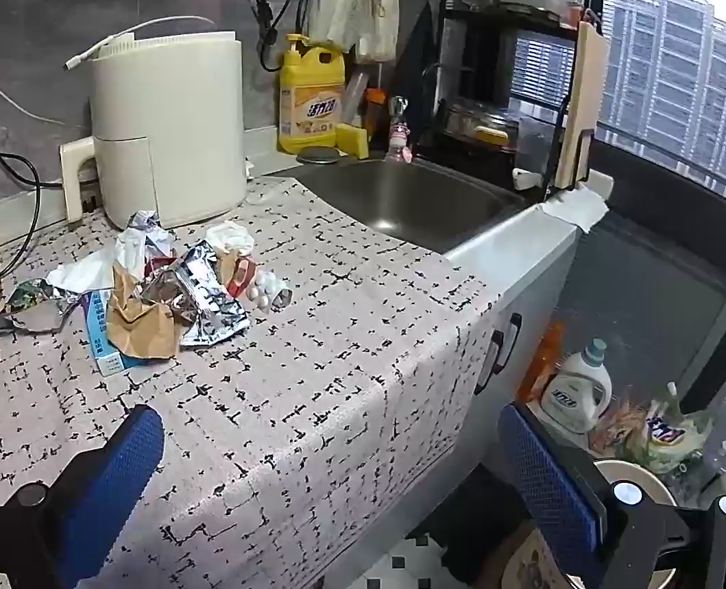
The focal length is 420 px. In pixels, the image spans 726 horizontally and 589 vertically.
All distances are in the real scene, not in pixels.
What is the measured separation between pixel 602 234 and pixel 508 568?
735 mm

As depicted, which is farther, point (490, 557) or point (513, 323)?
point (490, 557)

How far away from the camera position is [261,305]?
406 mm

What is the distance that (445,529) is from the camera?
1.08 metres

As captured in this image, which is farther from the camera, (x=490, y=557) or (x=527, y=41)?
(x=490, y=557)

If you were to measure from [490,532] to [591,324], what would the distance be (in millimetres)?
646

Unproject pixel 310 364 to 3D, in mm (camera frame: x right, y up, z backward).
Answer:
(-44, -59, -348)

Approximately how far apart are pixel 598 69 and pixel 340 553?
35.13 inches

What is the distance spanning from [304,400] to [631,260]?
2.838 ft

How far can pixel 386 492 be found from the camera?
1.539 feet

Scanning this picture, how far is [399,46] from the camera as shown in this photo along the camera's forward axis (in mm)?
828

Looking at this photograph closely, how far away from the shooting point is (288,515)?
0.31 metres

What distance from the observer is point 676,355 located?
81.0 cm

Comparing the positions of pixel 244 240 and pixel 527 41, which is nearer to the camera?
pixel 244 240

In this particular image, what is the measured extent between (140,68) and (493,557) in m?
1.26

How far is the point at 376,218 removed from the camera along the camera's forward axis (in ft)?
2.85

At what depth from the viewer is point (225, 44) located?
17.05 inches

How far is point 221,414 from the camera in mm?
295

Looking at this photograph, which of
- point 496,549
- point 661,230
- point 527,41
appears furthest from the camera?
point 496,549

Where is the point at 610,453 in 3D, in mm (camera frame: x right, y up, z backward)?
(650, -410, -905)

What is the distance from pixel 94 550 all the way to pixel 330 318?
1.117ft

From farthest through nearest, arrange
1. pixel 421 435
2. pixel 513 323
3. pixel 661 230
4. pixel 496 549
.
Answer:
1. pixel 496 549
2. pixel 661 230
3. pixel 513 323
4. pixel 421 435

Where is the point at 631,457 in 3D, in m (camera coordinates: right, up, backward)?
(0.682, -0.405, -0.847)
